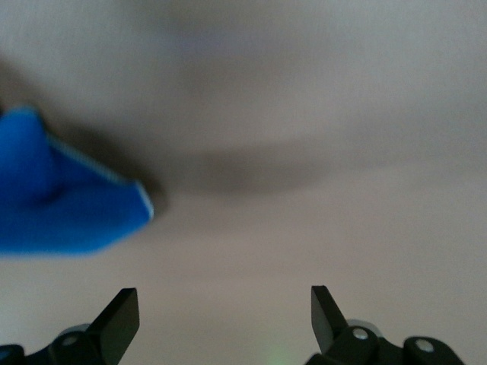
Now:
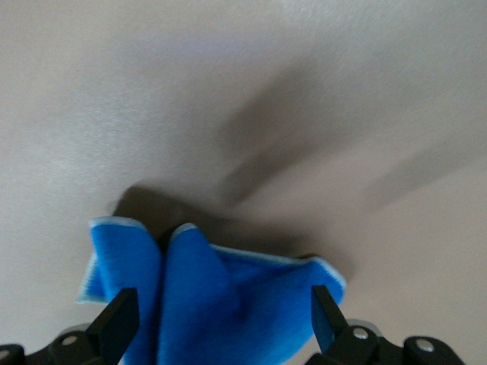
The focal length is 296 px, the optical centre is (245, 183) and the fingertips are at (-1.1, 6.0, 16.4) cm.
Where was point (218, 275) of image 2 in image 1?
[37, 161]
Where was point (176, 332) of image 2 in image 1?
out of view
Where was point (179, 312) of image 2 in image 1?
out of view
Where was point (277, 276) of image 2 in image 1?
[95, 184]
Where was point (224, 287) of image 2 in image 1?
[38, 172]
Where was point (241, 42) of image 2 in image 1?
out of view
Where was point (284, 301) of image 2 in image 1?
[89, 203]
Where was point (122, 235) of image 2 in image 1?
out of view
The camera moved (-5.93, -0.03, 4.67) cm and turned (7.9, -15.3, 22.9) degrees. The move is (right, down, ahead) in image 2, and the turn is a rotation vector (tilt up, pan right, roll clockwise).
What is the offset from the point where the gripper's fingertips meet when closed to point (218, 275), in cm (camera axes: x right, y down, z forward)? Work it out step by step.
Same point in image 1: (37, 161)
Lens distortion: small
With the camera's turn undone = (37, 161) rotated by (-7.9, 15.3, -22.9) degrees = (149, 260)
Parallax in x = 149 - 218 = -69 px
Pixels from centre = 149 - 245 = -96 px
Depth = (focal length × move right - pixels from centre × move ahead) / parallax = (296 × (-5.93) - (-96) × 4.67) / (-69) = (-1755.28 - (-448.32)) / (-69) = -1306.96 / (-69) = 18.9 cm
Right of the camera = (x - centre x) × depth / focal length = (218 - 245) × 18.9 / 296 = -1.7 cm
Down from the camera = (y - centre y) × depth / focal length = (275 - 183) × 18.9 / 296 = 5.9 cm
From the fingertips = (right, down, depth) - fingertips = (-1.7, 5.9, 18.9) - (-1.1, 6.0, 16.4) = (-0.6, -0.1, 2.5) cm
Would closing now pinch that exact spot? no
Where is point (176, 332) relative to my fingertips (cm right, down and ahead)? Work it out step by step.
Same point in image 1: out of view, so can't triangulate
Estimated depth ≈ 16.7 cm
Right of the camera = (x - centre x) × depth / focal length = (176 - 245) × 16.7 / 296 = -3.9 cm
Down from the camera = (y - centre y) × depth / focal length = (332 - 183) × 16.7 / 296 = 8.4 cm
From the fingertips = (right, down, depth) - fingertips = (-3.9, 8.4, 16.7) - (-1.1, 6.0, 16.4) = (-2.8, 2.4, 0.3) cm
Would closing now pinch that exact spot? no
